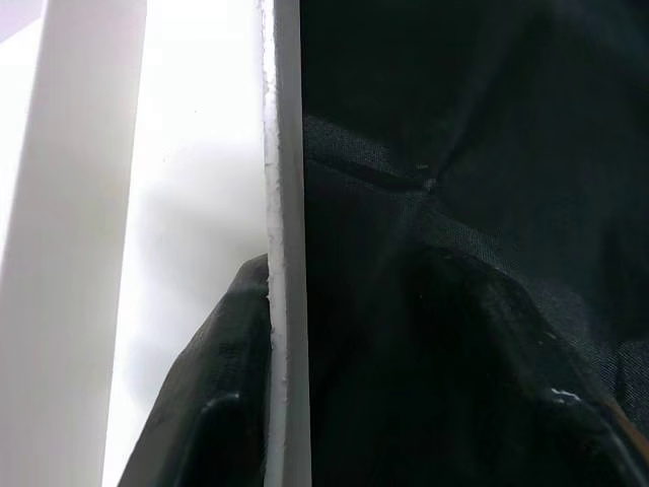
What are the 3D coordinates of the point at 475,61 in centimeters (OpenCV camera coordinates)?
(4.3, -5.3, 12.1)

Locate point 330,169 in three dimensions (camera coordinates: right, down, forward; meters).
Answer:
(0.001, -0.021, 0.118)

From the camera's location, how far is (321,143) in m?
0.118

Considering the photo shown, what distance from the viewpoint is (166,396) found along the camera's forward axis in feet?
0.198

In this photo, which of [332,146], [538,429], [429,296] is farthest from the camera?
[332,146]

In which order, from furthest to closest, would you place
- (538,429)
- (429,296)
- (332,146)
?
(332,146) → (429,296) → (538,429)

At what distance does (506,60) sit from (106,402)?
15.3 centimetres

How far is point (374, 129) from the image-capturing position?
115 mm

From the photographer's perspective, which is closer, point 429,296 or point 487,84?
point 429,296

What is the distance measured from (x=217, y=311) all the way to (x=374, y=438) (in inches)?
1.96

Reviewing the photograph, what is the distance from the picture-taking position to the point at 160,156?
14.1cm

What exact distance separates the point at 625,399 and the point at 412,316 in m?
0.052

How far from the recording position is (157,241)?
0.132 metres

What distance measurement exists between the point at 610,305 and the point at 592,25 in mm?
85

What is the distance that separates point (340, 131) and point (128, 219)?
7.6 cm

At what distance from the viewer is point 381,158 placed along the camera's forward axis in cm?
11.3

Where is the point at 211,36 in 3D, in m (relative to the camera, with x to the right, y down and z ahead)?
(-0.042, -0.074, 0.147)

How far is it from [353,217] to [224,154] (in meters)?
0.052

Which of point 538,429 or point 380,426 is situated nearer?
point 538,429

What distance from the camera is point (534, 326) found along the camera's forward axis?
0.205ft

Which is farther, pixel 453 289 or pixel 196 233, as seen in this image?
pixel 196 233

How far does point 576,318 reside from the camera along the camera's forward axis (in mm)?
100

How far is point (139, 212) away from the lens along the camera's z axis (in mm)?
136
